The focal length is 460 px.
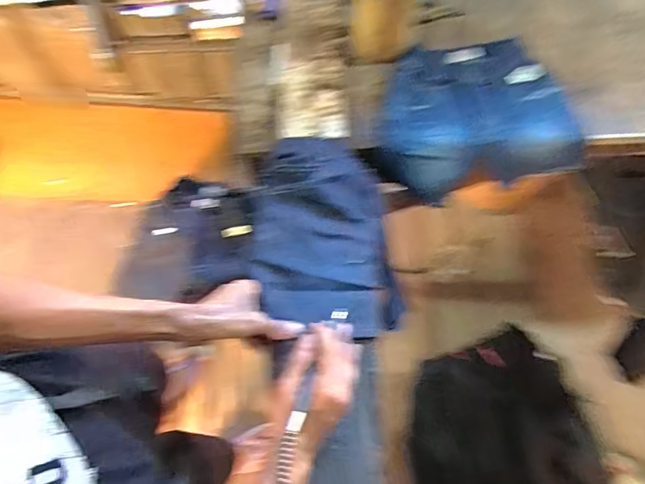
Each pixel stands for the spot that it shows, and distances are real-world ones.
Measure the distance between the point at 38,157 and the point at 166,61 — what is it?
34.86 inches

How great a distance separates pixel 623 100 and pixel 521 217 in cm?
100.2

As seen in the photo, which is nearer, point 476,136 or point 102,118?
point 476,136

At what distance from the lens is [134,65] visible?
1604 mm

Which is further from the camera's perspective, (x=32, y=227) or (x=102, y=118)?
(x=102, y=118)

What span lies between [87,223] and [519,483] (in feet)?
5.52

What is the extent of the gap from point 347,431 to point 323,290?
7.29 inches

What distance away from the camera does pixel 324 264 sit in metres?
0.65

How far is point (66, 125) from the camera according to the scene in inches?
76.35

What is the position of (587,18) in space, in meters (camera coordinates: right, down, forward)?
(0.495, -0.417, 0.861)

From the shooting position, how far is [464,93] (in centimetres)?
79.1

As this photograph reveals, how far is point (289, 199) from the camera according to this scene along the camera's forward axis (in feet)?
2.23

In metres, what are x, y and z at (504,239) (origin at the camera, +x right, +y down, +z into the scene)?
(0.706, -0.008, 1.790)

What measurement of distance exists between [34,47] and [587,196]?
2.05 meters

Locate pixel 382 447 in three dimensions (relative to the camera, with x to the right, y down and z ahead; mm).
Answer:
(75, 259, 581)

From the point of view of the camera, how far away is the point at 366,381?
1.983 ft

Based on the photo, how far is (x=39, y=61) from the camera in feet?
5.59

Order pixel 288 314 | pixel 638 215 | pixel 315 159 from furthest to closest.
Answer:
pixel 638 215, pixel 315 159, pixel 288 314

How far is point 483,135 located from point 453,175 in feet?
0.27

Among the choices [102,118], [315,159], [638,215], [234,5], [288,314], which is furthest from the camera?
[102,118]

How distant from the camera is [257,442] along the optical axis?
4.491 ft

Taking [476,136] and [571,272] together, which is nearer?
[476,136]

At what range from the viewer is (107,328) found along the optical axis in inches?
19.31
